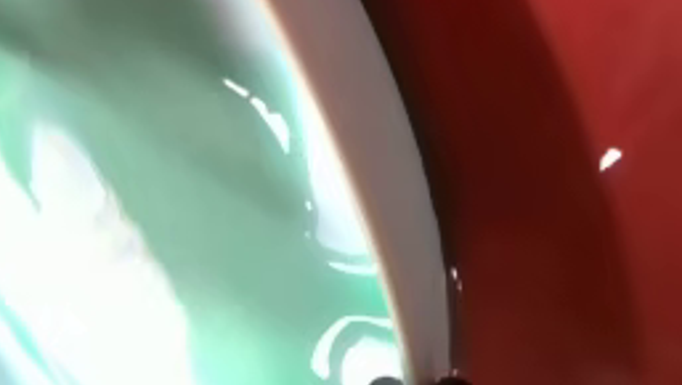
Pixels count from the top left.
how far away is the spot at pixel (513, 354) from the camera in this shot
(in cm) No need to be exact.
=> Maybe 11 centimetres.
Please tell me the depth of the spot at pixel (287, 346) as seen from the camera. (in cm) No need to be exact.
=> The depth is 13 centimetres.
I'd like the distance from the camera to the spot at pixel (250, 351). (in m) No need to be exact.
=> The camera is 0.14 metres from the spot at pixel (250, 351).
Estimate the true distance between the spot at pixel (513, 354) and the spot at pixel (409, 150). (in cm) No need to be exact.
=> About 3 centimetres apart.
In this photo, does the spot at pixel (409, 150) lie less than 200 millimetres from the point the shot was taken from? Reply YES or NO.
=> YES
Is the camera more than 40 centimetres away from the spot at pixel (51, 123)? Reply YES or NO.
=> NO
